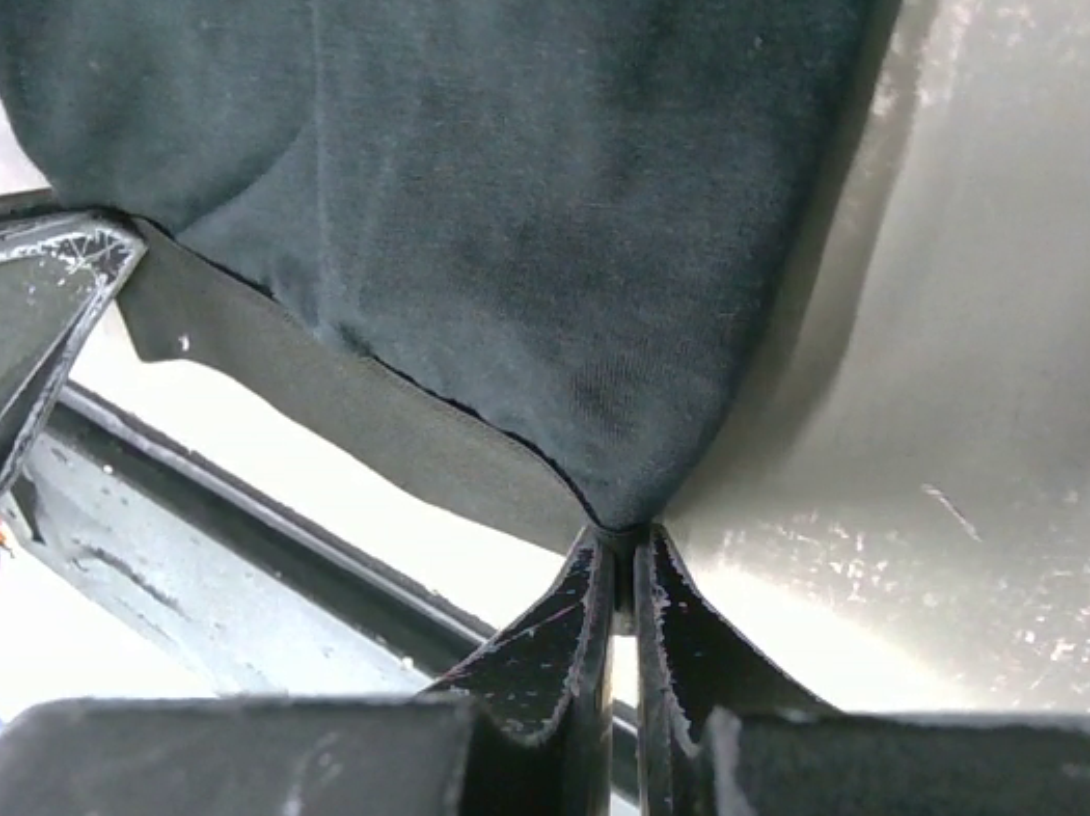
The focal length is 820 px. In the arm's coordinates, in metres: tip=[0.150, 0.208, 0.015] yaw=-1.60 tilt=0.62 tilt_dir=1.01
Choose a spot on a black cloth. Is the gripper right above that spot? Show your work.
Black cloth: at (513, 154)
Where the gripper would land: (650, 518)
Gap right in the image: about -0.018 m
Gap up in the image: about 0.068 m
Image right, in the arm's axes = (cos(yaw), sin(yaw)) = (cos(-1.60), sin(-1.60)) = (-0.029, -1.000)
Image up, in the arm's axes = (-sin(yaw), cos(yaw)) = (1.000, -0.029)
Move = gap right * image right + gap up * image up = -0.018 * (-0.029, -1.000) + 0.068 * (1.000, -0.029) = (0.069, 0.016) m
Goal = tip + move = (0.150, 0.208) + (0.069, 0.016) = (0.219, 0.224) m
Distance to move = sqrt(0.069^2 + 0.016^2) = 0.071 m
Lined up (within 0.02 m)? 0.071 >= 0.02, so no
